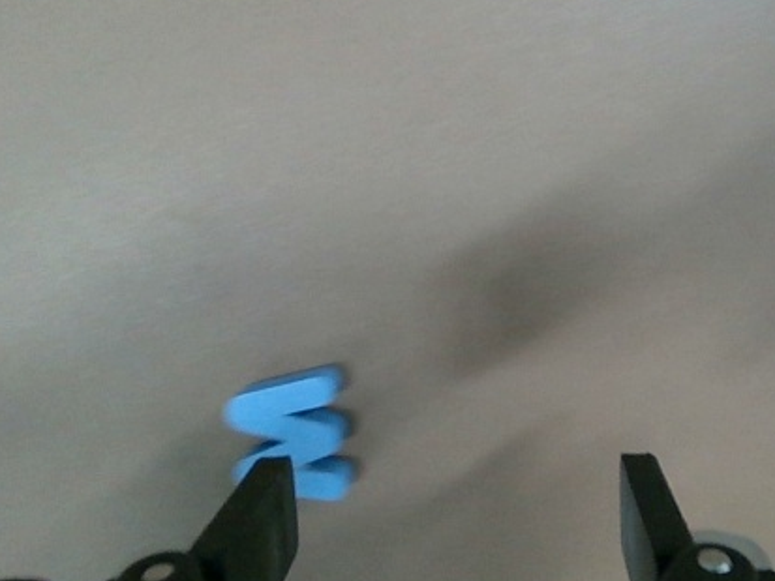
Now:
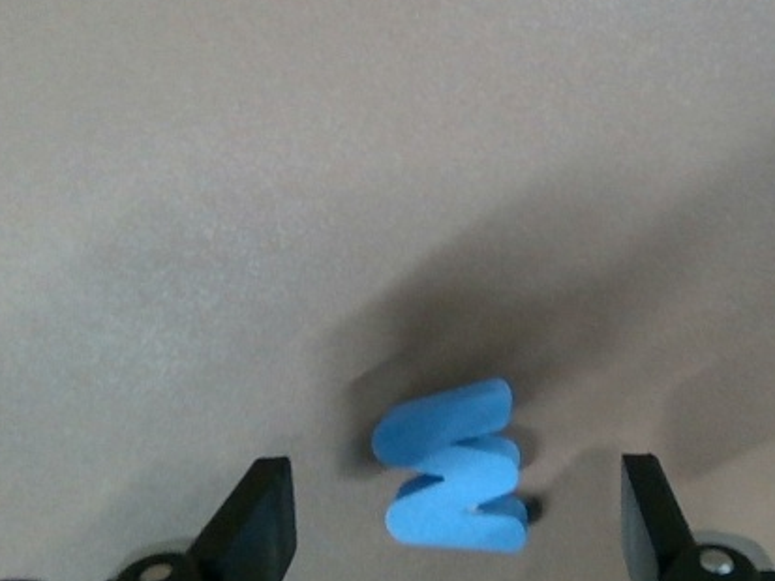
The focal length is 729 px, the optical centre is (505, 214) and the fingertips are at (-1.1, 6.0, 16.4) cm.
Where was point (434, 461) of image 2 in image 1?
[276, 430]
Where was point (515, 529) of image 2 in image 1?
[337, 482]
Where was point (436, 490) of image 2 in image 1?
[276, 451]
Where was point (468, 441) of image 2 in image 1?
[300, 413]
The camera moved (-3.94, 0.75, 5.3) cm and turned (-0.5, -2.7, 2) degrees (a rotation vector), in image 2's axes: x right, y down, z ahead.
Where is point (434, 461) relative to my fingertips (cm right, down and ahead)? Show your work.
In image 1: (276, 430)
Lens distortion: small
Corrected for the turn = (276, 430) rotated by (0.5, 2.7, -2) degrees = (321, 427)
Parallax in x = 321 − 434 = -113 px
Pixels from centre = 321 − 505 = -184 px
Depth = (focal length × move right − pixels from centre × move ahead) / parallax = (729 × (-3.94) − (-184) × 5.3) / (-113) = (-2872.26 − (-975.2)) / (-113) = -1897.06 / (-113) = 16.8 cm
Right of the camera = (x − centre x) × depth / focal length = (434 − 505) × 16.8 / 729 = -1.6 cm
Down from the camera = (y − centre y) × depth / focal length = (461 − 214) × 16.8 / 729 = 5.7 cm
Offset = (right, down, depth) − fingertips = (-1.6, 5.7, 16.8) − (-1.1, 6.0, 16.4) = (-0.5, -0.3, 0.4) cm
Between the fingers? yes
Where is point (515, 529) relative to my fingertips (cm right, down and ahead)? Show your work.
In image 1: (337, 482)
Lens distortion: small
Corrected for the turn = (337, 482) rotated by (0.5, 2.7, -2) degrees = (382, 477)
Parallax in x = 382 − 515 = -133 px
Pixels from centre = 382 − 505 = -123 px
Depth = (focal length × move right − pixels from centre × move ahead) / parallax = (729 × (-3.94) − (-123) × 5.3) / (-133) = (-2872.26 − (-651.9)) / (-133) = -2220.36 / (-133) = 16.7 cm
Right of the camera = (x − centre x) × depth / focal length = (515 − 505) × 16.7 / 729 = 0.2 cm
Down from the camera = (y − centre y) × depth / focal length = (529 − 214) × 16.7 / 729 = 7.2 cm
Offset = (right, down, depth) − fingertips = (0.2, 7.2, 16.7) − (-1.1, 6.0, 16.4) = (1.3, 1.2, 0.3) cm
Between the fingers? maybe
